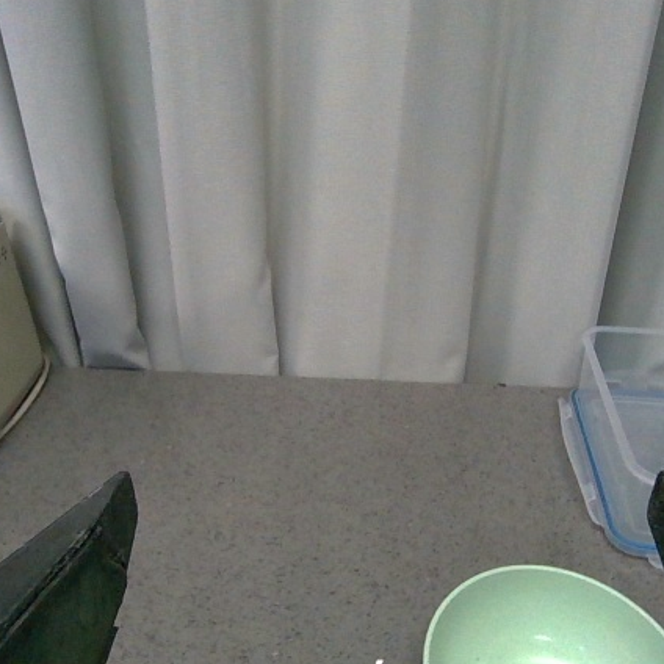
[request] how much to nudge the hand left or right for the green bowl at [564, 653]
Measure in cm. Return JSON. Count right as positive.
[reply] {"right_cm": 13.0}
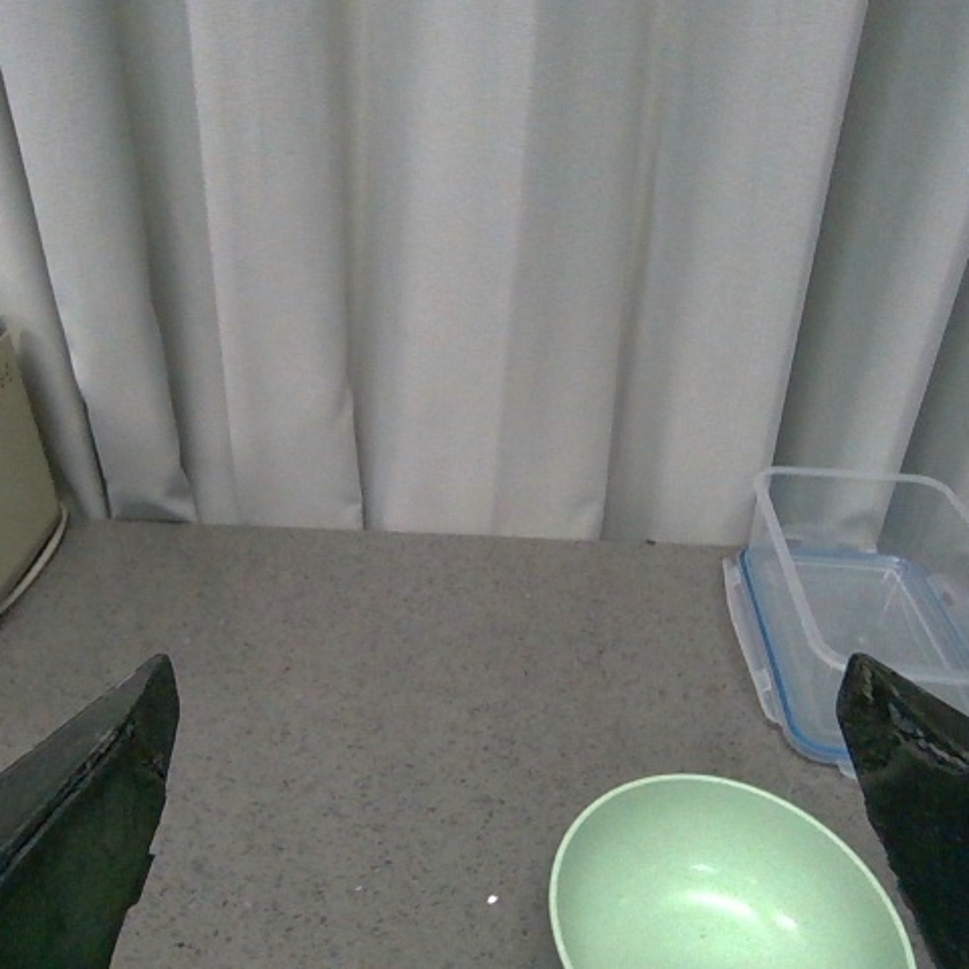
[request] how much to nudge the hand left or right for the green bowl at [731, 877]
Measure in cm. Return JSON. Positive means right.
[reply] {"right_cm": 13.1}
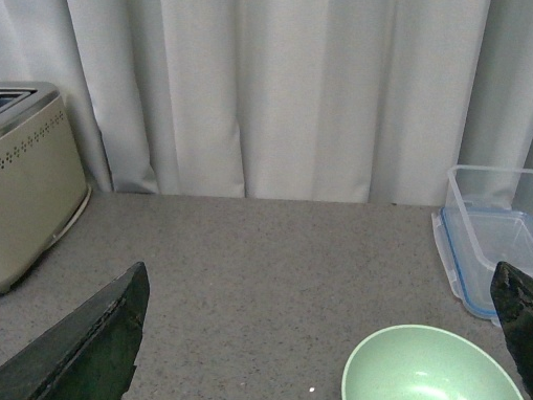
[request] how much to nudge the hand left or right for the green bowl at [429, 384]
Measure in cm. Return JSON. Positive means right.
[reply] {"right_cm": 12.6}
